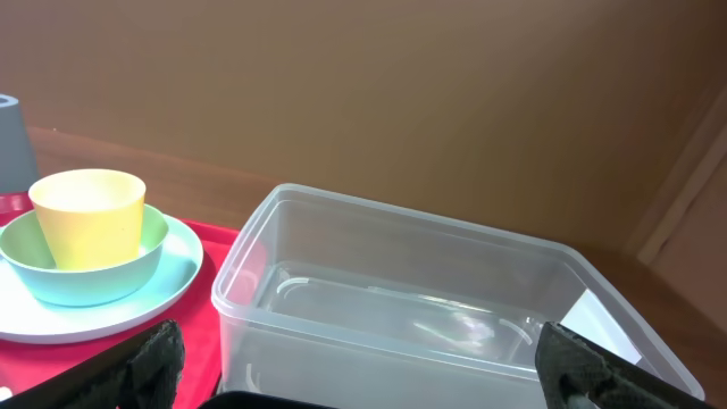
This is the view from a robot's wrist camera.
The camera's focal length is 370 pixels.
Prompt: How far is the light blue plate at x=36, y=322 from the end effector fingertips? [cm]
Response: I estimate 30.5 cm.

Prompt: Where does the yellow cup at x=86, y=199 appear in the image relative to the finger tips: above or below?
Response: The yellow cup at x=86, y=199 appears above the finger tips in the image.

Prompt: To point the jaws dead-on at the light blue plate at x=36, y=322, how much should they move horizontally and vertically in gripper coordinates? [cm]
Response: It's 24.3 cm left and 12.3 cm down in the gripper's frame.

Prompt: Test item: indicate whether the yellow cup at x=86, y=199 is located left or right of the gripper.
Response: Left!

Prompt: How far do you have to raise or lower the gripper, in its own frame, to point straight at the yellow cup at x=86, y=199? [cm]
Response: The TCP, moving up or down in the tool frame to center on the yellow cup at x=86, y=199, needs to go 5.1 cm down.

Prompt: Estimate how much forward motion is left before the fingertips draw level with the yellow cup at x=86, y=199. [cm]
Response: Approx. 20.2 cm.

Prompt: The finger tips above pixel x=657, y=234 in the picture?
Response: No.

